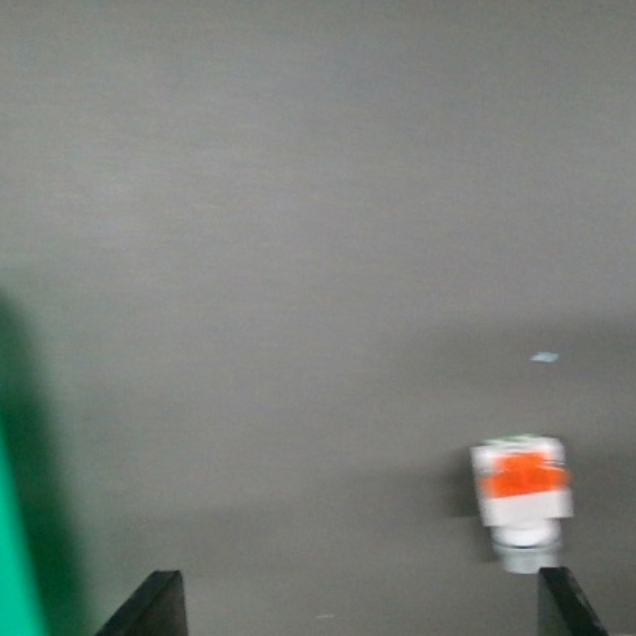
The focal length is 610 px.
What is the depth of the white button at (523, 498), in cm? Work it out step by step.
Actual size: about 6.9 cm
Opposite edges: (516, 435), (533, 573)
Size in the image = sqrt((533 - 516)^2 + (573 - 435)^2) = 139 px
Depth = focal length * actual size / size in the image = 610 * 6.9 / 139 = 30.3 cm
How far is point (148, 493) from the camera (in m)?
0.317
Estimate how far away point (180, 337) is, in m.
0.299
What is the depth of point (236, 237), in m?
0.288
